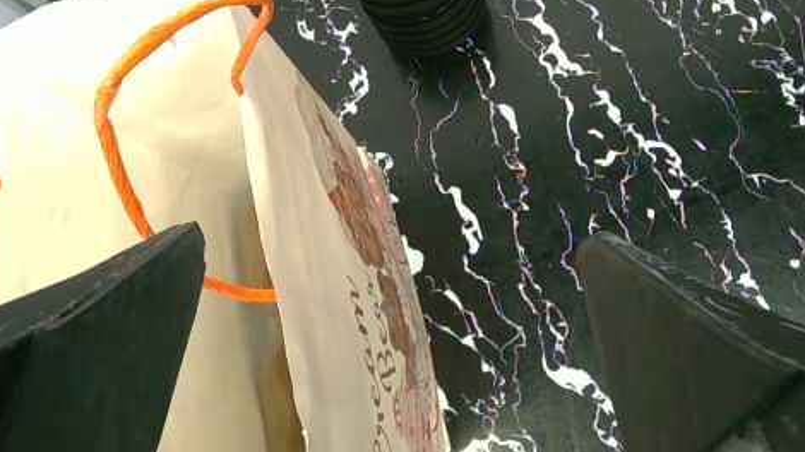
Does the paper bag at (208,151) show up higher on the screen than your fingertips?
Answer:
yes
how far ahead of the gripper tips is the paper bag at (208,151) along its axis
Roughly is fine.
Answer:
around 19 cm
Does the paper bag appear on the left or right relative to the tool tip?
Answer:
left
